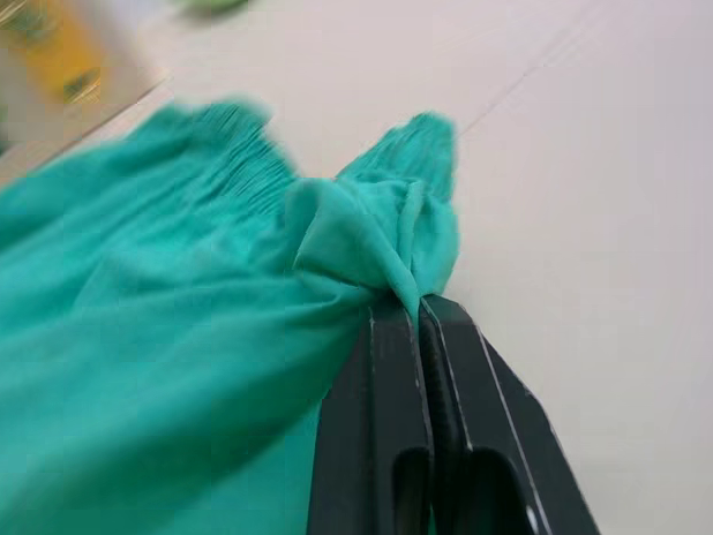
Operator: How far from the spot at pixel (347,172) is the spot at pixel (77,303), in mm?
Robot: 108 mm
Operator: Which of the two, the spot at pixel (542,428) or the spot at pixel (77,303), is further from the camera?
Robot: the spot at pixel (77,303)
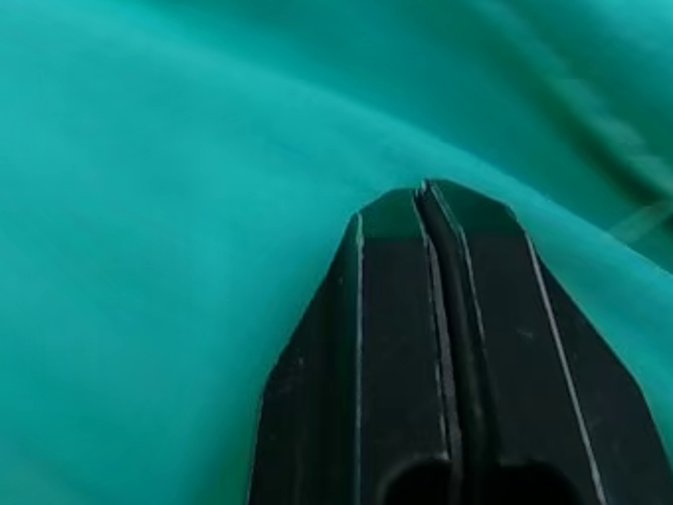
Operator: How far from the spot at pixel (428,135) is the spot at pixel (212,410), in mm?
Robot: 47 mm
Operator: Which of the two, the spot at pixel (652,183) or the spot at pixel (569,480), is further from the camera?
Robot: the spot at pixel (652,183)
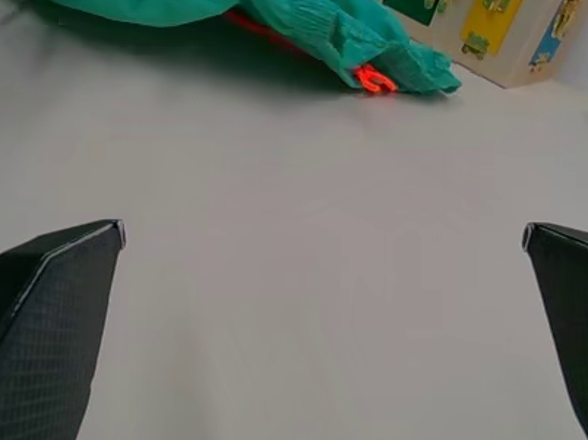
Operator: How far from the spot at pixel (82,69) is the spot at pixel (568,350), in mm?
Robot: 346 mm
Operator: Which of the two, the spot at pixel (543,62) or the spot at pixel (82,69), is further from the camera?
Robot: the spot at pixel (543,62)
